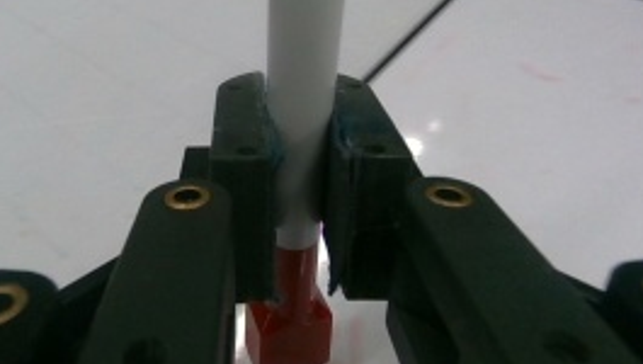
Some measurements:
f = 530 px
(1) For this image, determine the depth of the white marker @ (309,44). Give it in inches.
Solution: 3.3 inches
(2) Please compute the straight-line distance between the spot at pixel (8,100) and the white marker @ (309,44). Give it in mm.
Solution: 158 millimeters
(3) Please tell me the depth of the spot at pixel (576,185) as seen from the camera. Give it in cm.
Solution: 15.3 centimeters
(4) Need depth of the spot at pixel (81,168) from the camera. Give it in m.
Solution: 0.167 meters
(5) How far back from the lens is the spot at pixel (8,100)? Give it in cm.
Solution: 18.7 centimeters
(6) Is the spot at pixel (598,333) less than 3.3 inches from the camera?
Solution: yes
